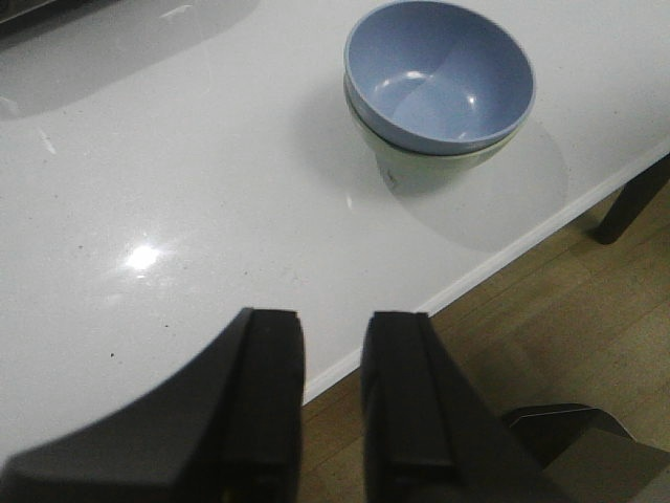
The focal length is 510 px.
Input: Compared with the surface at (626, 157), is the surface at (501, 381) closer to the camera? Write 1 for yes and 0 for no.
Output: 0
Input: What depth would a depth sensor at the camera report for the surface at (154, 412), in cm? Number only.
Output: 7.5
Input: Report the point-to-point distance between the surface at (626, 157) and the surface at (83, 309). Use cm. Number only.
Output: 41.8
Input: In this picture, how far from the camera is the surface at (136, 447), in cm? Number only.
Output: 6.6
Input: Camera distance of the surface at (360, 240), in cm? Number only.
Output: 37.5
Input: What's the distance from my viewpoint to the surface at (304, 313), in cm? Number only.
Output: 35.1
